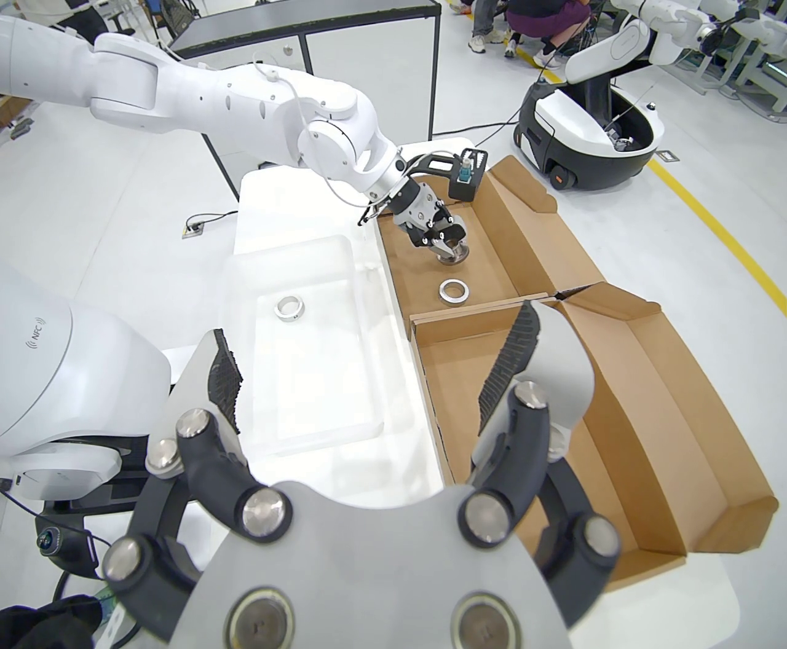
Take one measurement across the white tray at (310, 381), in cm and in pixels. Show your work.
Real span ≈ 30.9 cm
Opposite edges: (278, 247), (315, 448)
Apparent span = √((315 - 278)² + (448 - 247)²) = 204 px
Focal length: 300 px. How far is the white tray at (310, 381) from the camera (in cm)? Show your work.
Depth = focal length · real span / apparent span = 300 · 30.9 / 204 = 45.4 cm
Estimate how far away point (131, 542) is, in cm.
6.1
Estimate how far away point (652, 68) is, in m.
2.42
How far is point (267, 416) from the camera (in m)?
0.42
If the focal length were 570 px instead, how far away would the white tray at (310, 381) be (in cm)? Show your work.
Depth = focal length · real span / apparent span = 570 · 30.9 / 204 = 86.3 cm
